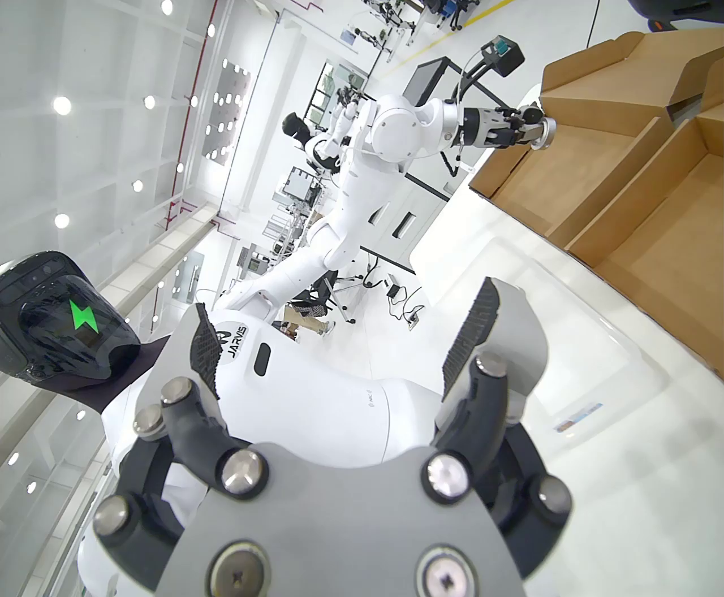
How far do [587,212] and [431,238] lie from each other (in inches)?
20.48

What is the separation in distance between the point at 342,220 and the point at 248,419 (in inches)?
14.75

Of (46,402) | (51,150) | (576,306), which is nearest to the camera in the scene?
(576,306)

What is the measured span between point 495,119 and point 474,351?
477 millimetres

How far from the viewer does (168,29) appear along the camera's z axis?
3.313 m

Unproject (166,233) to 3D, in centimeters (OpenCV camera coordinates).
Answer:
(-323.8, -101.8, 488.5)

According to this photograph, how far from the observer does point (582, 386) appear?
34.6 cm

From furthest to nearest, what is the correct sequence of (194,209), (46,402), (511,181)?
(194,209) → (46,402) → (511,181)

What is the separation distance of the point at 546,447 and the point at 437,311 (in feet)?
1.269

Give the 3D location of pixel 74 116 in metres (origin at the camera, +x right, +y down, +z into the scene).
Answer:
(-2.894, -1.861, 2.719)

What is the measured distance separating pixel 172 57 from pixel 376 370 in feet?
16.088

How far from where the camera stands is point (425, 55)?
3720mm

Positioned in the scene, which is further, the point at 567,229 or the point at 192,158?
the point at 192,158

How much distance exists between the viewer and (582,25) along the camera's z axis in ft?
4.871

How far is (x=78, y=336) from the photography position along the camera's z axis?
39.2cm

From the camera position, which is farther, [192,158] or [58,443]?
[192,158]

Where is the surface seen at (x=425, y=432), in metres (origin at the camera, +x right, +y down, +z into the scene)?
(0.147, 0.267, 0.499)

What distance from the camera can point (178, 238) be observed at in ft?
15.948

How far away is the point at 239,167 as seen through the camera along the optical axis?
5.119m

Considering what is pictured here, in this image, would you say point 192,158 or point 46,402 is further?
point 192,158

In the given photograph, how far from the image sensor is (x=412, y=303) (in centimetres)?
237.6

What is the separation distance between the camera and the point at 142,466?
0.066m

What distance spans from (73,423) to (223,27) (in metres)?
6.415
